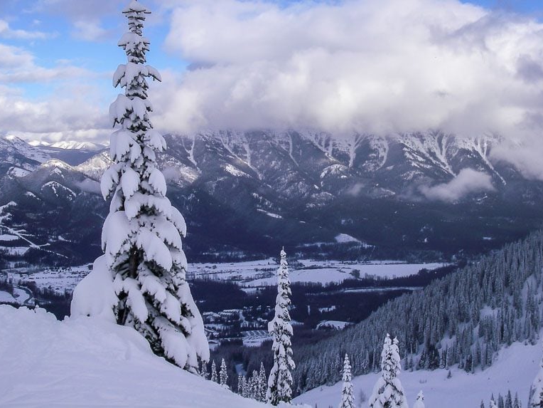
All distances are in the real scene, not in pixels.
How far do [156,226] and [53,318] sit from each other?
15.9 ft

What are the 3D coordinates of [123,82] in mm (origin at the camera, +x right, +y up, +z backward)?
(-5738, 4706, -19233)

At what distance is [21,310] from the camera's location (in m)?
18.4

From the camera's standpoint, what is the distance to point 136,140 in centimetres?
1922

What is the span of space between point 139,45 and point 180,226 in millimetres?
7316

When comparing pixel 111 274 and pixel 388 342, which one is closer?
pixel 111 274

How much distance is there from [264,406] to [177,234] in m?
7.86

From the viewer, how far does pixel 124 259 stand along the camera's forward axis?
61.9 ft

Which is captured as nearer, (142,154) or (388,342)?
(142,154)

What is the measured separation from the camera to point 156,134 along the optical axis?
750 inches

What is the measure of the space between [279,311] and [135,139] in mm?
22191

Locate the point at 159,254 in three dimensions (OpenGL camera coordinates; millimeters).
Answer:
(-4039, -1822, -17935)

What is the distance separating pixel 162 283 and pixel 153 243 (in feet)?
6.12

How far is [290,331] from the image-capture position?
38.0 metres

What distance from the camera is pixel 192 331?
19677mm

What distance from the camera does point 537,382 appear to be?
33.5 m

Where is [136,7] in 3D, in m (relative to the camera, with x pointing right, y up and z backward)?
(-5.41, 7.84, -19.85)

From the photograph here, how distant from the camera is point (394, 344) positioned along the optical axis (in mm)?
34949

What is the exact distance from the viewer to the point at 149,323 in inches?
738

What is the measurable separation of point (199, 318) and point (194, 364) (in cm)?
204
